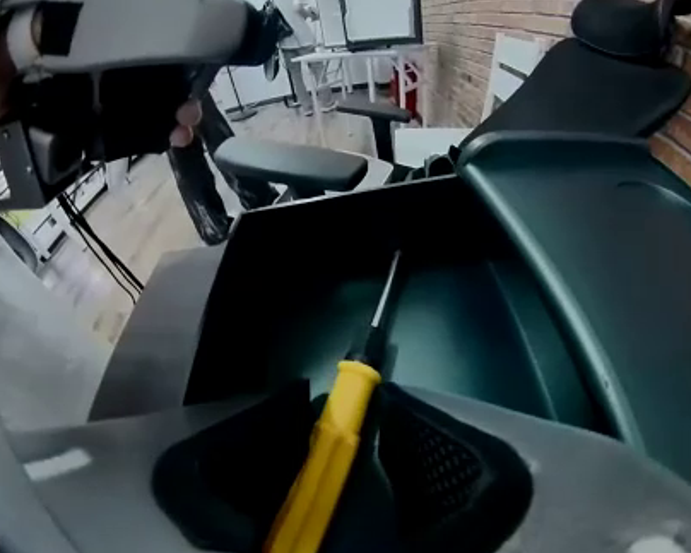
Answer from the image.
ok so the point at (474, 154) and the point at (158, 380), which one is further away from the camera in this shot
point at (158, 380)
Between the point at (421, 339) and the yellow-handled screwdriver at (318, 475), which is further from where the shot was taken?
point at (421, 339)
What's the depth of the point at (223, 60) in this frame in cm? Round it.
7
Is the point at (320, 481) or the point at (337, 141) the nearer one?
point at (320, 481)
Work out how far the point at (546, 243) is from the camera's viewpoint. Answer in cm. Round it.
7
